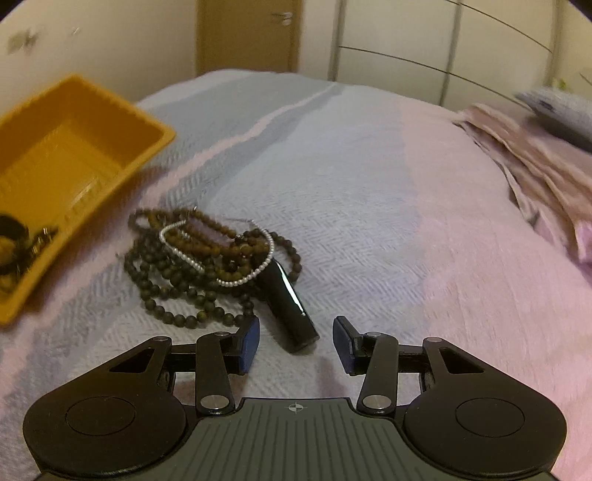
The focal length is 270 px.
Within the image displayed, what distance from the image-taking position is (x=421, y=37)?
1.422m

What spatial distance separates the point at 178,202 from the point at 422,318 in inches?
9.66

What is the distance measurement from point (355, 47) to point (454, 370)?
90.32 inches

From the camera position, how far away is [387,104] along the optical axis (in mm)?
769

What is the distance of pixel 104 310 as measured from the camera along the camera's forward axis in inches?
6.25

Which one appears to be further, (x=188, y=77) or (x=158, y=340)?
(x=188, y=77)

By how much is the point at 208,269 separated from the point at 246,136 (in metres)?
0.299

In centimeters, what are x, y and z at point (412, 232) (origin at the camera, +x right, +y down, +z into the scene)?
(12.2, -2.3, 26.6)

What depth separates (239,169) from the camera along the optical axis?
1.038 feet

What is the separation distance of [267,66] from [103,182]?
2.116 m

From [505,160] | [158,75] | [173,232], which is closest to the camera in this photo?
[173,232]

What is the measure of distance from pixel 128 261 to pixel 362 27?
225.5 centimetres

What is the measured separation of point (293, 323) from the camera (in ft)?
0.570

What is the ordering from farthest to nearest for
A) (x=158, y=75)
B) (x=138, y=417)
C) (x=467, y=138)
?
(x=158, y=75), (x=467, y=138), (x=138, y=417)

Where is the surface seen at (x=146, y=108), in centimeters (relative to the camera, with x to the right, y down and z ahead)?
(-38.0, -37.9, 57.0)

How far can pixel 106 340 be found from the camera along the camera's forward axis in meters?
0.137

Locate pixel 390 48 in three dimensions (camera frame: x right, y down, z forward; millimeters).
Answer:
(739, -1564, 1565)

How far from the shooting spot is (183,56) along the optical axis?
1713 millimetres

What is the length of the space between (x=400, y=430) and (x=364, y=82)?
2.305 m

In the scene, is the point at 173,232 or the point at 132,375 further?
the point at 173,232

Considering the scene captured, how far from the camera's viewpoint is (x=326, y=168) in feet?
1.105

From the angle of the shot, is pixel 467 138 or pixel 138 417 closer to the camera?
pixel 138 417

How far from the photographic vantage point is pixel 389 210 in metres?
0.285
